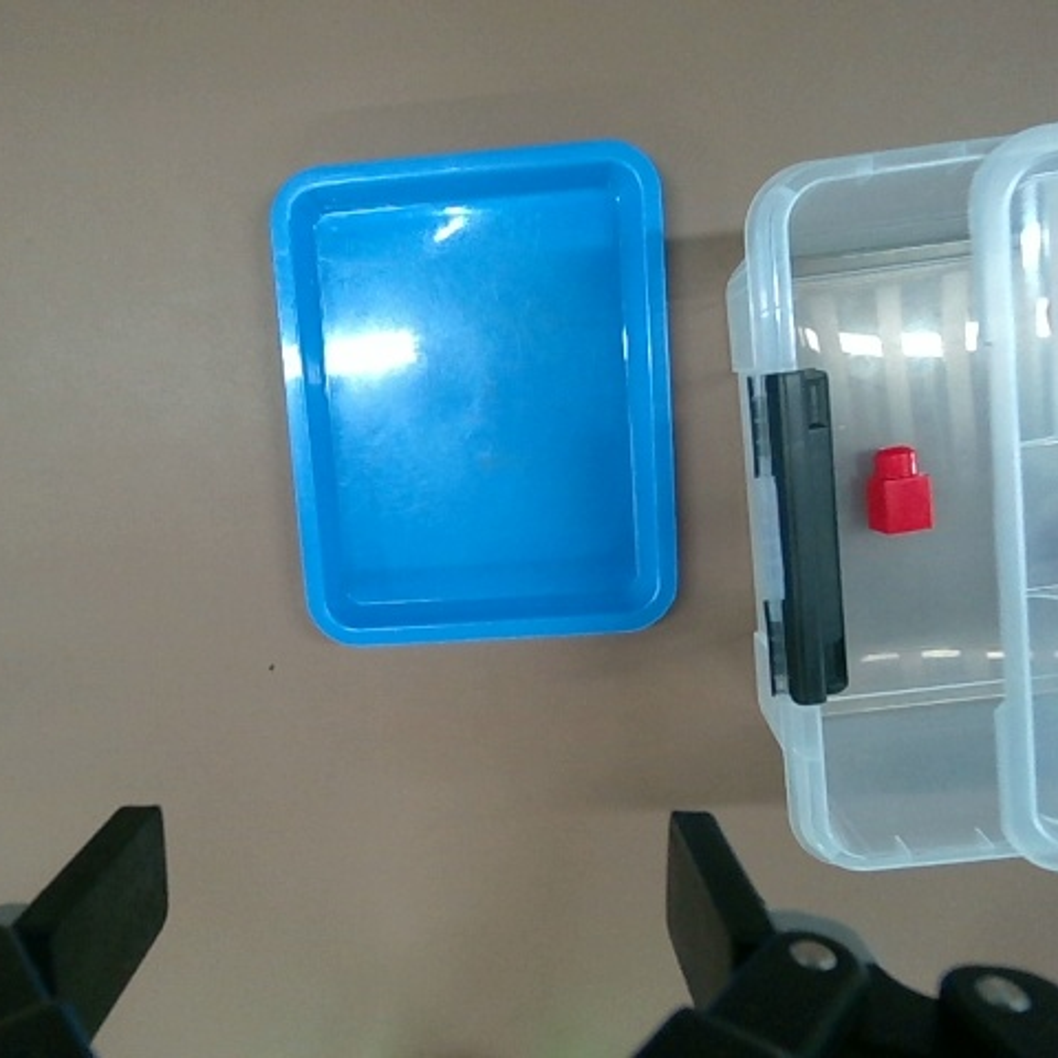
A snug case is made for the blue tray near [470, 298] and another for the red block near [900, 494]. Which case should the gripper reach for to store the blue tray near [470, 298], the smaller box or the bigger box? Return JSON.
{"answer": "the bigger box"}
From a fixed spot the same distance from both, which of the red block near [900, 494] or the blue tray near [470, 298] would need more zoom to fill the frame? Return JSON.
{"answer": "the red block"}
